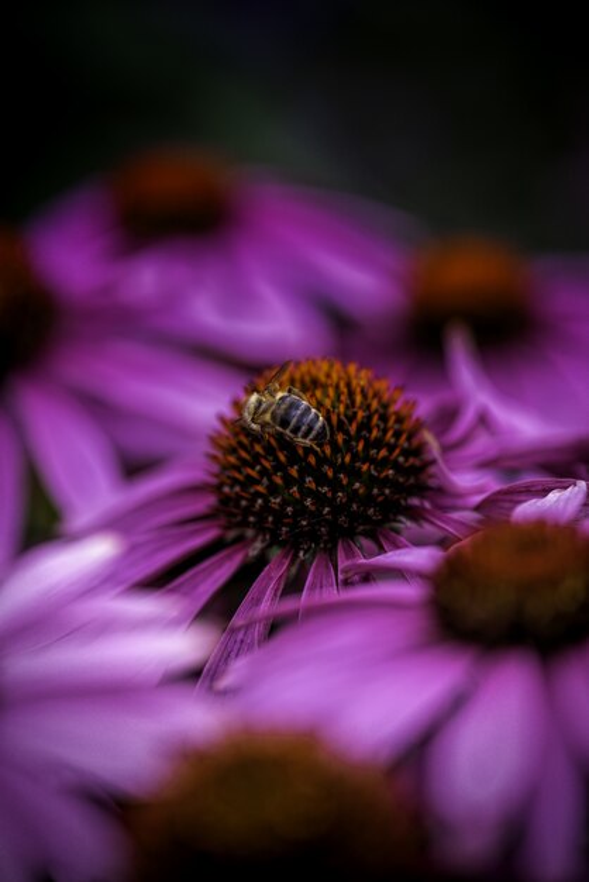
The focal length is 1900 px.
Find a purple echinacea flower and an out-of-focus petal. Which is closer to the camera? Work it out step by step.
Purple echinacea flower: at (293, 499), depth ≈ 29.1 cm
Out-of-focus petal: at (66, 447), depth ≈ 35.7 cm
Comparison: 29.1 < 35.7
Answer: purple echinacea flower
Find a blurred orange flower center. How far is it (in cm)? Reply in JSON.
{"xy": [172, 193], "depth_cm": 46.6}
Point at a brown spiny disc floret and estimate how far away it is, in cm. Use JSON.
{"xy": [326, 472], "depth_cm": 29.1}
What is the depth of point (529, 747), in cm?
22.0
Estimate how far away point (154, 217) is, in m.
0.462
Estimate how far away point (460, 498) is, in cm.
29.3
